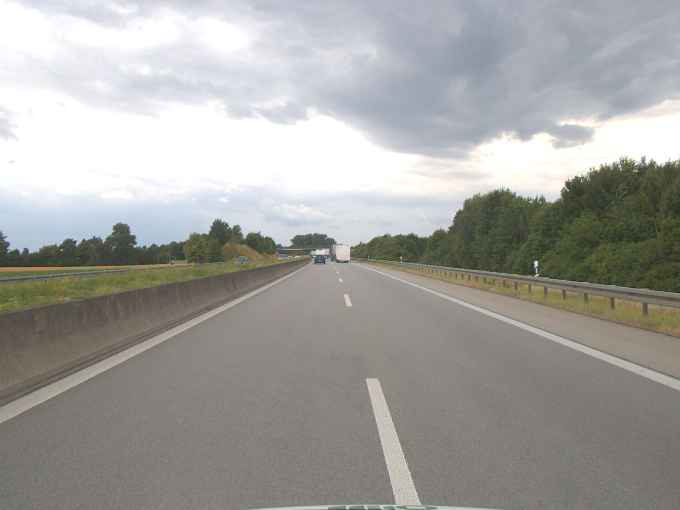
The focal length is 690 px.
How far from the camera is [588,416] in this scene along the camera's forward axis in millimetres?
6549

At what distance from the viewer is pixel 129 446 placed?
549 centimetres

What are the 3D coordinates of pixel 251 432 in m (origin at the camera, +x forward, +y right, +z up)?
(5.88, -0.76, -1.45)

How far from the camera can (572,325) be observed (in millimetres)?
15084

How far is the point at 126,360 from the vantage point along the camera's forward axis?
9854 millimetres

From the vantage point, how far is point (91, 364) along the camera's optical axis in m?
9.48

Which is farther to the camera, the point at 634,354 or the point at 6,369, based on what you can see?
the point at 634,354

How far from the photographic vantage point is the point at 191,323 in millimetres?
15025

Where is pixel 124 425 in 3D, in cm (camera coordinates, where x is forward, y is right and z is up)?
(617, -193, -145)

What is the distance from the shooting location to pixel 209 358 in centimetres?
1008

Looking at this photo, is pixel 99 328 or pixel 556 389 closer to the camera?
pixel 556 389

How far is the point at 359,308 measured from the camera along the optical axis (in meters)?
19.4

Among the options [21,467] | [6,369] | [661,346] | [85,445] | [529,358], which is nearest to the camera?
[21,467]

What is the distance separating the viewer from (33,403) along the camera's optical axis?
7.04 m

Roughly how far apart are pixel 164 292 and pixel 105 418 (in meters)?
8.60

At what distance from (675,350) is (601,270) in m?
58.4

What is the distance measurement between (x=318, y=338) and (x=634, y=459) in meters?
7.71

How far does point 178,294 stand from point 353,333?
5009 millimetres

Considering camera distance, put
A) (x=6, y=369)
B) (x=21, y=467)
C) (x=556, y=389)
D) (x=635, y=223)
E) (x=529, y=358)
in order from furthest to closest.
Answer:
(x=635, y=223) > (x=529, y=358) > (x=556, y=389) > (x=6, y=369) > (x=21, y=467)

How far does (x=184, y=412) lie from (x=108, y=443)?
1.17 meters

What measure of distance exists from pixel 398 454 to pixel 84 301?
21.4ft

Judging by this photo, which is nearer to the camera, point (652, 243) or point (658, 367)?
point (658, 367)

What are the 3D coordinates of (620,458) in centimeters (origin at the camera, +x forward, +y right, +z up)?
(518, 212, -147)
